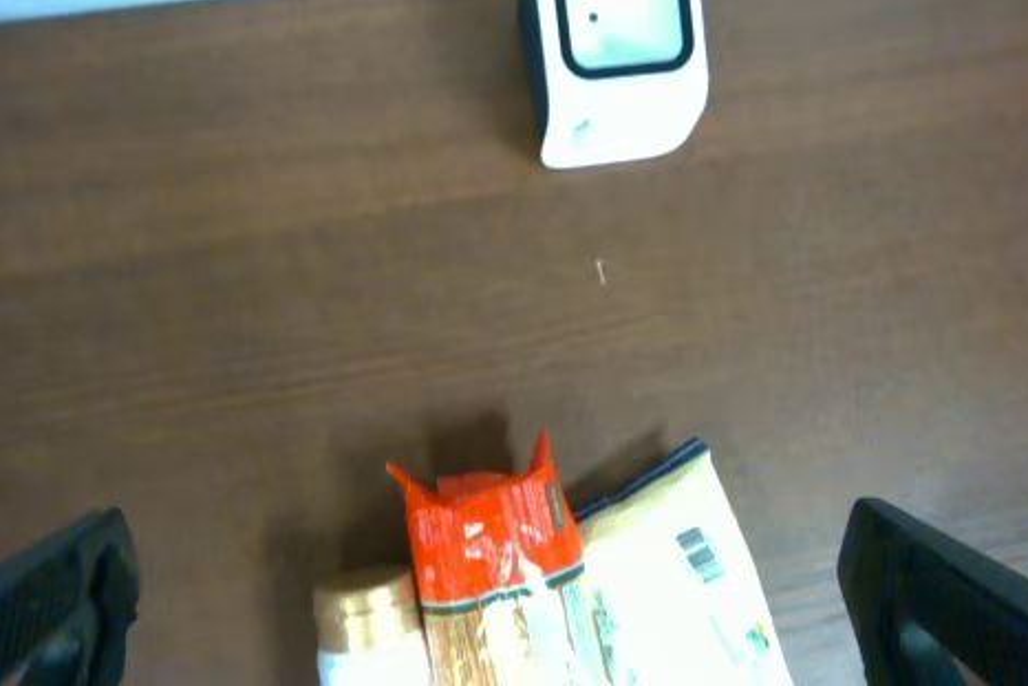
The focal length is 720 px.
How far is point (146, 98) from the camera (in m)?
0.41
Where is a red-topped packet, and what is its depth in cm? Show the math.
Position in the image: (495, 539)
Edge pixels: (420, 589), (581, 553)
Apparent span = sqrt((581 - 420)^2 + (589 - 553)^2) = 165 px
Physical span: about 7.9 cm
Depth = focal length * physical span / apparent span = 720 * 7.9 / 165 = 34.5 cm
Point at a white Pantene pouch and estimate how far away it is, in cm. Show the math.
Position in the image: (676, 598)
Edge pixels: (591, 609), (751, 558)
Apparent span = sqrt((751 - 591)^2 + (609 - 558)^2) = 168 px
Physical span: about 8.2 cm
Depth = focal length * physical span / apparent span = 720 * 8.2 / 168 = 35.1 cm
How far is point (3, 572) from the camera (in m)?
0.07
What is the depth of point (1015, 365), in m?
0.43
